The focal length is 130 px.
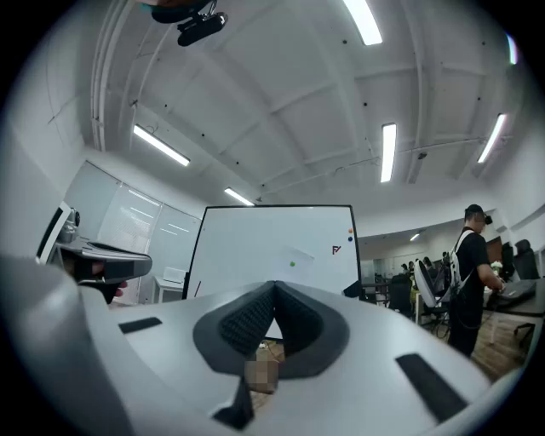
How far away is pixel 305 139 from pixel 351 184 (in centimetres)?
220.9

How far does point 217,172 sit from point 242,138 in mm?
1436

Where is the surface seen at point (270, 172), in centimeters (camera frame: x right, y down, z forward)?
(-11.3, -137.4, 385.8)

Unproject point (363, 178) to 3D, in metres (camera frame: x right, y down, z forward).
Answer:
(2.742, -1.181, 3.411)

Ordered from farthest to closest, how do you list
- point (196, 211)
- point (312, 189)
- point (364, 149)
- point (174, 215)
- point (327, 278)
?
point (312, 189), point (196, 211), point (174, 215), point (364, 149), point (327, 278)

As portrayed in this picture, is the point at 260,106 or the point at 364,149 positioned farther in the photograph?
the point at 364,149

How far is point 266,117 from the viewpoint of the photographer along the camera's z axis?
2236mm

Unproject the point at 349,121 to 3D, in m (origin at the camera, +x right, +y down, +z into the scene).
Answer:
(1.483, -1.877, 1.968)

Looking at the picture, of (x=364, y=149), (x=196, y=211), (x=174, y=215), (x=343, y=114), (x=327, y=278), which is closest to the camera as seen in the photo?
(x=327, y=278)

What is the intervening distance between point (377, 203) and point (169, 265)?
6.70 metres

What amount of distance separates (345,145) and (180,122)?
13.083 ft

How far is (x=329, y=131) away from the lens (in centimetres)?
244.0

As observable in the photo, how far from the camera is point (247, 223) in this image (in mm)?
989

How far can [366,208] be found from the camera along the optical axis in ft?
12.90

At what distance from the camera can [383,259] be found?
3509mm

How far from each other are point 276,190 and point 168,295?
4.26m

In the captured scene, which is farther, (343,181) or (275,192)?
(275,192)

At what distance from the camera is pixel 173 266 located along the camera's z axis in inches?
107.21

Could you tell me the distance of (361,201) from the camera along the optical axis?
13.425ft

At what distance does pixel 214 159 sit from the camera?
10.335 ft

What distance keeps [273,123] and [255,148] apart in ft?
2.81

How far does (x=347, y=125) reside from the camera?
219.1cm

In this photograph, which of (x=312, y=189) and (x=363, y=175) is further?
(x=312, y=189)
